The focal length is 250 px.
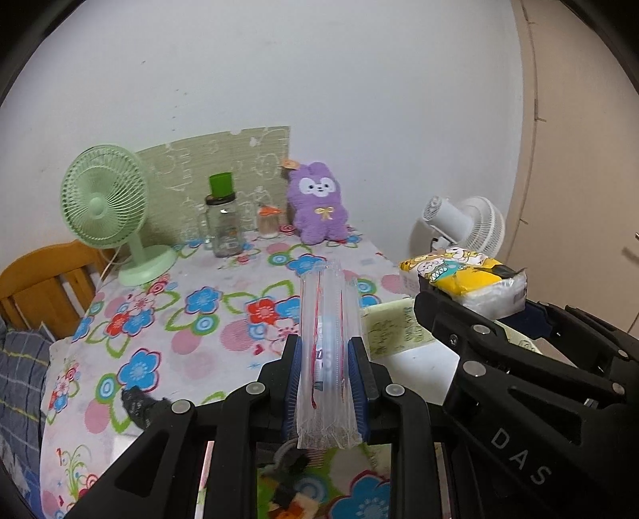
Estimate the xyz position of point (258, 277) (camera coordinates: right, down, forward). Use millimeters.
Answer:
(-124, -3, 472)

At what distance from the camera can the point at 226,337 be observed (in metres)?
0.34

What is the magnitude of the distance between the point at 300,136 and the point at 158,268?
48.6cm

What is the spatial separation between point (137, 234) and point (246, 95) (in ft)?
1.42

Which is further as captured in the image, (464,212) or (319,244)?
(464,212)

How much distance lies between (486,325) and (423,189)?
0.83 meters

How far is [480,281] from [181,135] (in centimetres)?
66.8

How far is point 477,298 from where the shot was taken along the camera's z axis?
94 mm

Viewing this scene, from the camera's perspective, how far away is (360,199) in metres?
0.73

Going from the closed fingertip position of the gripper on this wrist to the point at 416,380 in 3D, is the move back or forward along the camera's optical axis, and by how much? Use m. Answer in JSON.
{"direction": "forward", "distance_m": 0.141}

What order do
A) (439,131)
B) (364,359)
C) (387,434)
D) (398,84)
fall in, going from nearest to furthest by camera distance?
(387,434) < (364,359) < (398,84) < (439,131)

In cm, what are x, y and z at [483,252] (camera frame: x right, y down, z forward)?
(47.6, -7.7, 60.9)

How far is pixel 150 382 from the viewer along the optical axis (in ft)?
0.85

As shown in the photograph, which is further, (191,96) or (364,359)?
(191,96)

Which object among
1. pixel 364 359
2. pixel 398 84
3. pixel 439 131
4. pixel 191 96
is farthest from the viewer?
pixel 439 131

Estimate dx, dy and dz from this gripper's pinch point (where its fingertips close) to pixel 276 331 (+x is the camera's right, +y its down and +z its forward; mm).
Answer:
(-68, 43, 225)

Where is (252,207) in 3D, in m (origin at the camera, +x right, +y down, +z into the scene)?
(-0.192, -0.197, 0.639)

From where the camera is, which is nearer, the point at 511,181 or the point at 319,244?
the point at 319,244

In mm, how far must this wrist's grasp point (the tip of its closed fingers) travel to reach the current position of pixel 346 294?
30

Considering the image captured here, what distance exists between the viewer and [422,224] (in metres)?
0.86

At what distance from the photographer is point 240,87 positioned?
44.7 cm

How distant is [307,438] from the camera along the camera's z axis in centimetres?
9.9

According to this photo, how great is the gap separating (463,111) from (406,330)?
34.45 inches

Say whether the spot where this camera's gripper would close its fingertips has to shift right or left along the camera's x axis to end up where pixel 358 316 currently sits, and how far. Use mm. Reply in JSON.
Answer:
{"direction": "right", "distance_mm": 19}

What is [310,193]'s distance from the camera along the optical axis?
566 mm

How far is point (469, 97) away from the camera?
1.986ft
